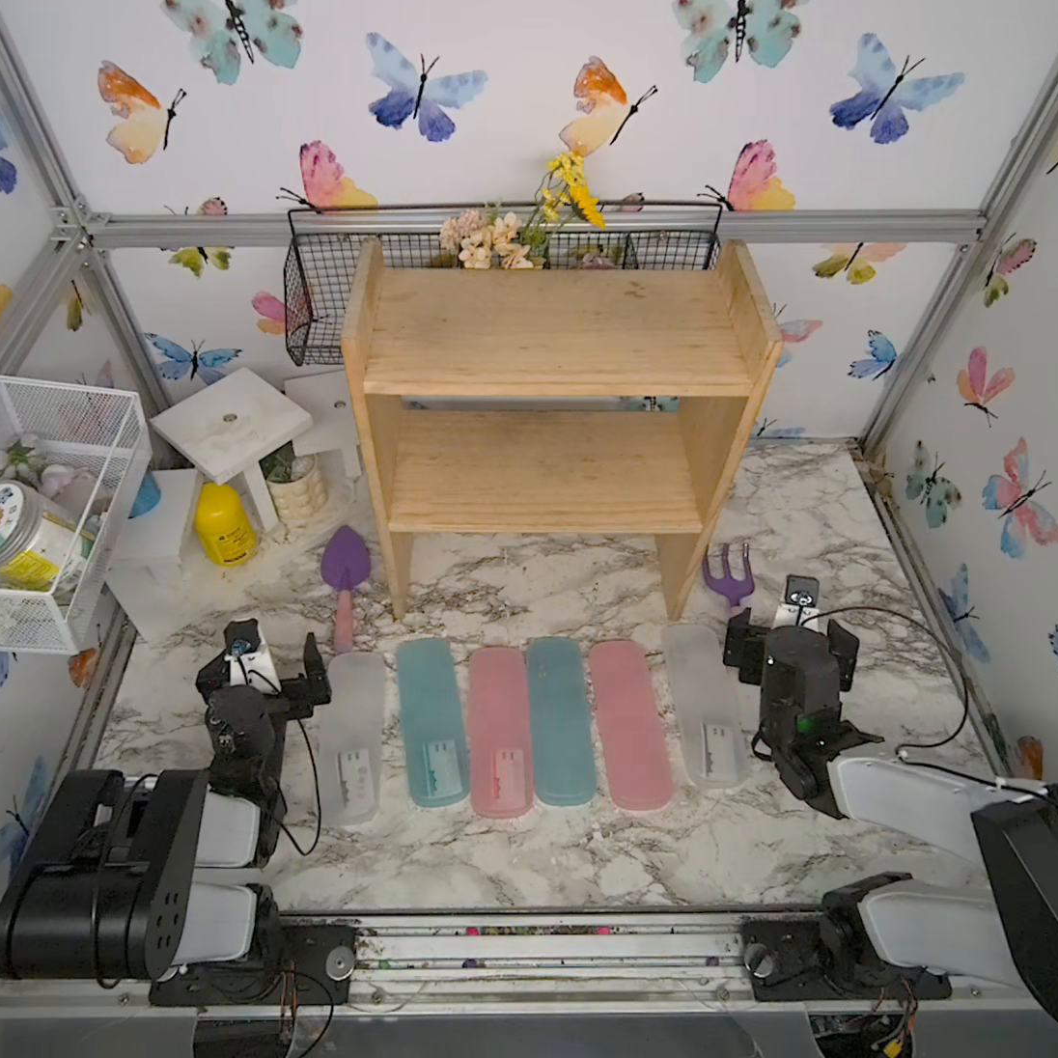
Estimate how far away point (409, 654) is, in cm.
98.7
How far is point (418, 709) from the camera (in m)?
0.925
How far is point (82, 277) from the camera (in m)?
0.987
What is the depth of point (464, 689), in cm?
95.2
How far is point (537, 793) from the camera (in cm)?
86.7
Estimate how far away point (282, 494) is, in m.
1.068
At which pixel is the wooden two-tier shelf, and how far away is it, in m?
(423, 346), 0.730 m
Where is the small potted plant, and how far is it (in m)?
(295, 483), 1.065 m
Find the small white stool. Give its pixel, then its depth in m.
(228, 429), 0.942 m
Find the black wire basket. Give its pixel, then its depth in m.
(315, 277), 0.988 m
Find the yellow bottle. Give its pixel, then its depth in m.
(224, 526), 0.994 m
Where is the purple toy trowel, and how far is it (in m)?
(346, 557), 1.094 m
